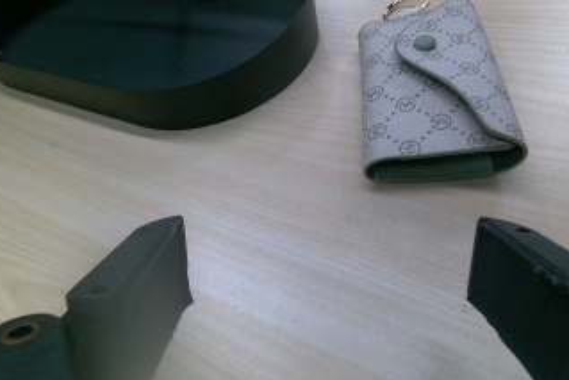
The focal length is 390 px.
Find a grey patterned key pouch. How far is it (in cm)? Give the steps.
Pixel: (443, 134)
Endpoints: (365, 95), (503, 86)
Size in pixels = sqrt((503 - 365)^2 + (95 - 86)^2) = 138 px
Actual size ≈ 6.0 cm
Distance = focal length * actual size / size in pixels = 390 * 6.0 / 138 = 17.0 cm
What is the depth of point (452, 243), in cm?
15.7
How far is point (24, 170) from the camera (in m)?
0.236
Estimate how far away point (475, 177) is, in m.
0.170
